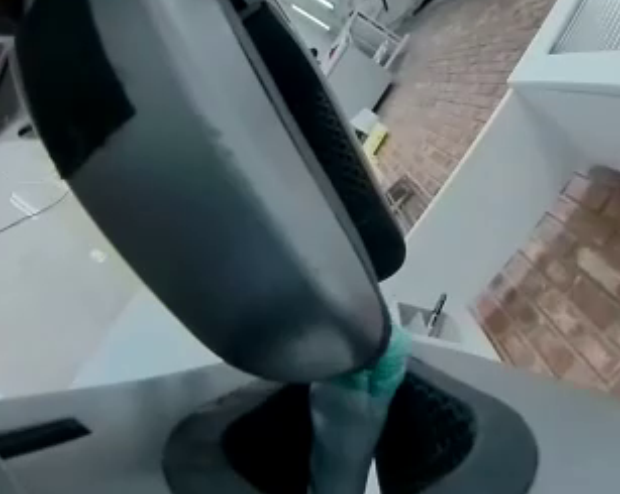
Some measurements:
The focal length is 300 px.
Point (576, 323) or point (312, 374): which one is nearer the camera? Reply in plain English. Answer: That would be point (312, 374).
How much distance separates the camera from point (318, 19) in centimetres? Reply in plain English. Answer: Point (318, 19) sits about 340.5 centimetres away.
So how far away from us is point (554, 17) in this picture in centimetres? Reply in plain English. Answer: Approximately 32.5 centimetres.
depth of point (592, 208)
I need it in centimetres. Reply in plain English. Answer: It's about 46.8 centimetres away.
Quick one: depth of point (473, 29) in centimetres? Reply in plain English. Answer: The camera is 132.2 centimetres from point (473, 29).
Find the distance between point (312, 374) and point (576, 323). I need it in centimetres. Reply in plain English. Answer: 63.3 centimetres
